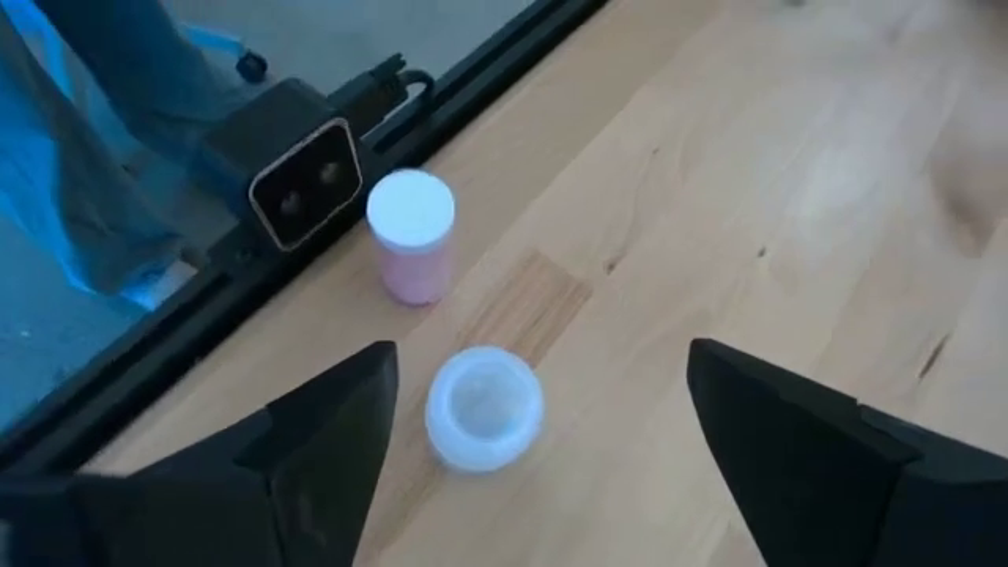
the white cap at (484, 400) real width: 32 millimeters
